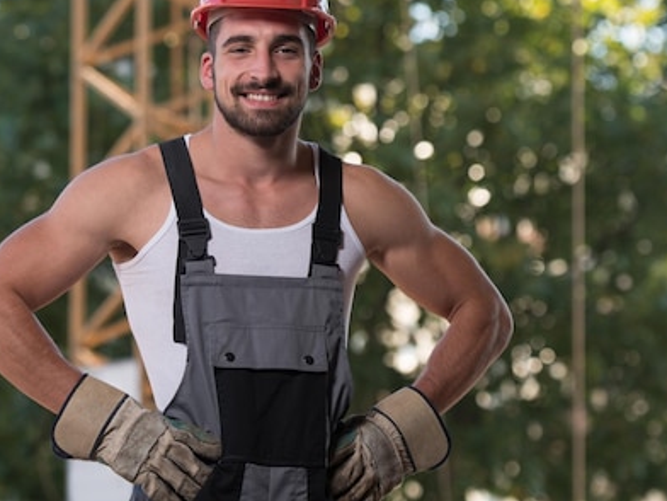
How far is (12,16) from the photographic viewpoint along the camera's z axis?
2158 centimetres

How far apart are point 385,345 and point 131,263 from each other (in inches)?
697

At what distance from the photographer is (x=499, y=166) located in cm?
2133

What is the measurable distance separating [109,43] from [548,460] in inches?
235

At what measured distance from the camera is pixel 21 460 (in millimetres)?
20931

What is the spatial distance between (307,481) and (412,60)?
17841 millimetres

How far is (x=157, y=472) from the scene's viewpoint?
307 cm

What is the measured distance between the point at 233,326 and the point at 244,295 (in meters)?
0.05

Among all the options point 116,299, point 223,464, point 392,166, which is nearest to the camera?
point 223,464

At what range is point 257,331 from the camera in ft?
10.2

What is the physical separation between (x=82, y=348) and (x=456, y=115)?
22.0ft

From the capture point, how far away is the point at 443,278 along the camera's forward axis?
11.2 feet

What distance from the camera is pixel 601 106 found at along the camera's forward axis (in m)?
21.5

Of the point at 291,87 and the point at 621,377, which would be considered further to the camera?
the point at 621,377

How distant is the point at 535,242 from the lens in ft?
71.5

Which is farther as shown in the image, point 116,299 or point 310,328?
point 116,299

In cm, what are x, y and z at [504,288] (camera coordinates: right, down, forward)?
(162, 36, 2045)

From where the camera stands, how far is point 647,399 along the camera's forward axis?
2138 centimetres

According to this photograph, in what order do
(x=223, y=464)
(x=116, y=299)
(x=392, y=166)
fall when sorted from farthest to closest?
(x=392, y=166) > (x=116, y=299) > (x=223, y=464)

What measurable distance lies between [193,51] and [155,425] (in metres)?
16.3

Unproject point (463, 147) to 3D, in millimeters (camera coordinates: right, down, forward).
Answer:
(1275, -1008, 21137)

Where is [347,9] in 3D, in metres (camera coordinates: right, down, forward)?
(0.15, -2.42, 21.71)

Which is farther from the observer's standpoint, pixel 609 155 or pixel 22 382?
pixel 609 155
